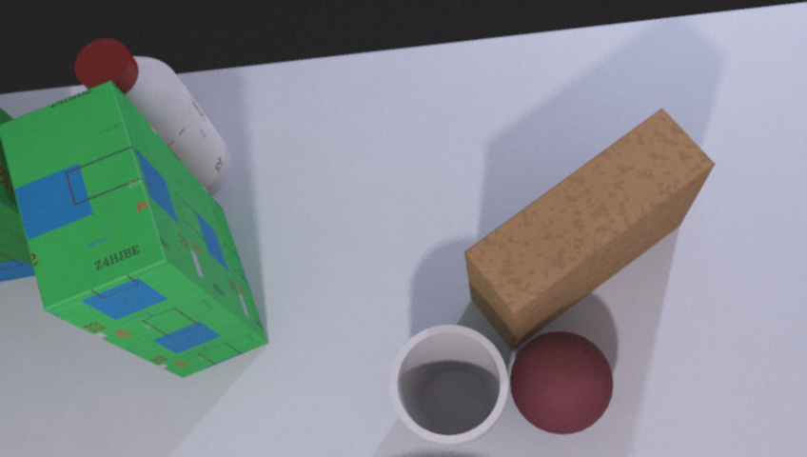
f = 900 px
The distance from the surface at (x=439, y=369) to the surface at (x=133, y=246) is 8.4 inches.
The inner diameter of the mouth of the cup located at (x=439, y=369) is 2.1 inches.
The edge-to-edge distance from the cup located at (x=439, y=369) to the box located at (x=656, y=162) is 0.6 inches.
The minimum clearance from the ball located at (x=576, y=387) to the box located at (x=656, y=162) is 0.2 inches.
